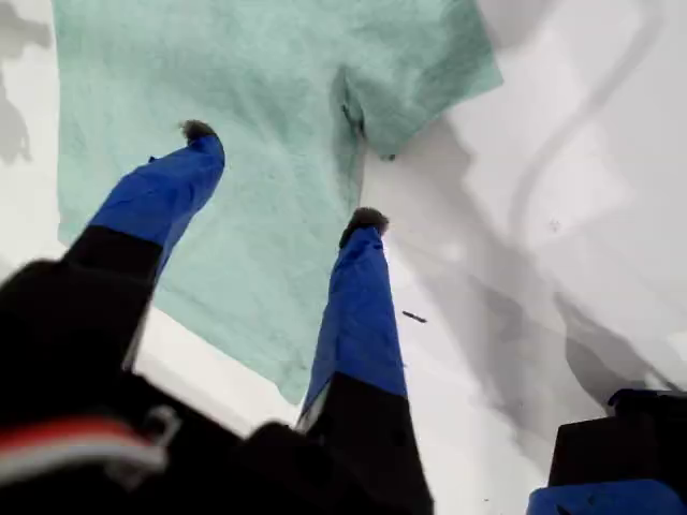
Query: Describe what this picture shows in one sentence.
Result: Two gripper fingers wrapped in blue with dark tips reach over a pale green piece of fabric, which looks like a t-shirt, on a white surface.
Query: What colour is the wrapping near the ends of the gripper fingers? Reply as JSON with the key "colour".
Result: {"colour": "blue"}
Query: How much more distant than the sleeve at (420, 75) is point (164, 137)?
Result: Approximately 9.4 cm.
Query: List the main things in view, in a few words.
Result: Gripper fingers, fabric garment, white surface, shadows
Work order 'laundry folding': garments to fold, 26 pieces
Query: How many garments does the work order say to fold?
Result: The work order says to fold 26 pieces.
Query: From the camera's point of view, is point (339, 153) or point (653, 258) farther away?
Result: It's point (339, 153).
Query: What depth does the camera see point (547, 134) at?
Result: About 26.1 cm.
